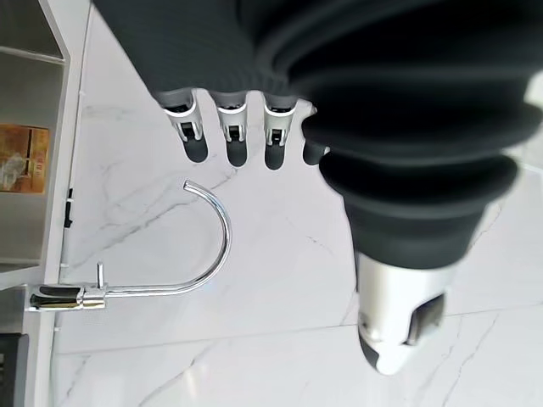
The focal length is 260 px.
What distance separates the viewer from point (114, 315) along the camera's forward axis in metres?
0.552

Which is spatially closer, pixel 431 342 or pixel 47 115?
pixel 47 115

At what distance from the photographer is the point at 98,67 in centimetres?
58.2

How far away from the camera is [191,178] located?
0.641 meters

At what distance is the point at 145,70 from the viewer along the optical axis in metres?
0.081

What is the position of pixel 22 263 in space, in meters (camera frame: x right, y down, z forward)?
(-0.398, 0.070, 0.410)

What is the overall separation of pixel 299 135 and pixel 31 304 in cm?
68.5

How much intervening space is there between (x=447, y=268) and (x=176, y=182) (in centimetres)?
63.4

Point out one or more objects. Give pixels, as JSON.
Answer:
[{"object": "curved faucet", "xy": [153, 290]}]

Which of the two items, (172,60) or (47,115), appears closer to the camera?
(172,60)

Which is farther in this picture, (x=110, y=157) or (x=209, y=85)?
(x=110, y=157)

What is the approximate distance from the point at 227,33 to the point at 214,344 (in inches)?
26.32

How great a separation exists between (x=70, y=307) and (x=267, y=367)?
1.497 feet

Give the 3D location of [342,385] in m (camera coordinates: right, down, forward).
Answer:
(0.186, 0.464, 0.727)

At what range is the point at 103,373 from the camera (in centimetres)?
53.4

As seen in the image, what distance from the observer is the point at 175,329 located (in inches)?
23.41

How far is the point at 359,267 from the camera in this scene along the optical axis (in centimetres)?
7.8

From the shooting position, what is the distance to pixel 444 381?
2.830ft
